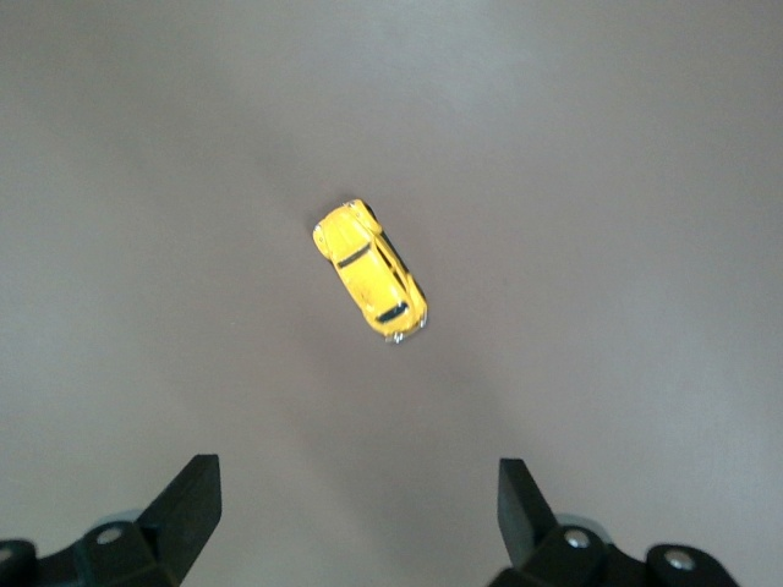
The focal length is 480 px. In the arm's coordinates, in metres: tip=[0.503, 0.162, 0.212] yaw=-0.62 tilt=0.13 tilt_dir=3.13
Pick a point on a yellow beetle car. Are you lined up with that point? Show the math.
Yellow beetle car: at (370, 272)
Going straight down, the gripper lands at: (404, 327)
Offset right in the picture ~ -0.023 m
Offset up in the picture ~ 0.043 m
Picture right, in the arm's axes = (cos(yaw), sin(yaw)) = (cos(-0.62), sin(-0.62)) = (0.814, -0.581)
Picture up, in the arm's axes = (-sin(yaw), cos(yaw)) = (0.581, 0.814)
Move = offset right * picture right + offset up * picture up = -0.023 * (0.814, -0.581) + 0.043 * (0.581, 0.814) = (0.006, 0.048) m
New position = tip + move = (0.503, 0.162) + (0.006, 0.048) = (0.509, 0.210) m
Distance to move = sqrt(0.006**2 + 0.048**2) = 0.048 m
Lined up (within 0.02 m)? 0.048 >= 0.02, so no
